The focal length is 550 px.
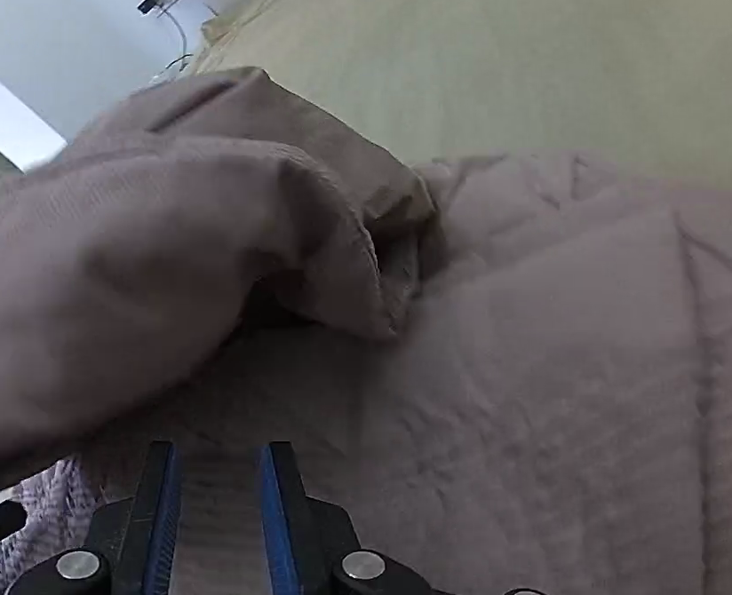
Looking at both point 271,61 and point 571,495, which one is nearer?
point 571,495

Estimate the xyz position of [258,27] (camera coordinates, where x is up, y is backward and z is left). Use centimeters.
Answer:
(63.6, -116.8, 22.3)

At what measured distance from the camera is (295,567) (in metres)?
0.079

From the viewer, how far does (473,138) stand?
1.220ft

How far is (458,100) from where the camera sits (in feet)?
1.375

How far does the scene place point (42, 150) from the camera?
1.765 m

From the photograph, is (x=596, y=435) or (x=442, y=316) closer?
(x=596, y=435)

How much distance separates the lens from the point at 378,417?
0.698ft

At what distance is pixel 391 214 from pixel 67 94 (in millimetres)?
1945

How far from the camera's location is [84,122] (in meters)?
1.769

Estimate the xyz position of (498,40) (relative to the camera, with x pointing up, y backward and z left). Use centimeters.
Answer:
(22.6, -44.9, -13.1)

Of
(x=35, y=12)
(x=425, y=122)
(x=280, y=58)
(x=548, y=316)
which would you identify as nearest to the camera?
(x=548, y=316)

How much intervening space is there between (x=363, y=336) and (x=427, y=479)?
6.4 cm

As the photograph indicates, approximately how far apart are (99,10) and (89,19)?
0.069 m

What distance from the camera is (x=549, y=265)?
0.218 meters

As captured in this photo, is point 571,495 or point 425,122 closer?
point 571,495

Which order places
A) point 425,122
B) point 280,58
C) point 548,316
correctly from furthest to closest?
point 280,58 → point 425,122 → point 548,316

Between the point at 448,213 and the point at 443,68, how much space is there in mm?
264

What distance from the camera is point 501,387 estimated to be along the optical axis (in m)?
0.194

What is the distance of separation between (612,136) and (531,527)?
0.751 feet

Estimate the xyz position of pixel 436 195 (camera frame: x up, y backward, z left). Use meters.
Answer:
(0.052, -0.283, -0.038)

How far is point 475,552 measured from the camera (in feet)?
0.534
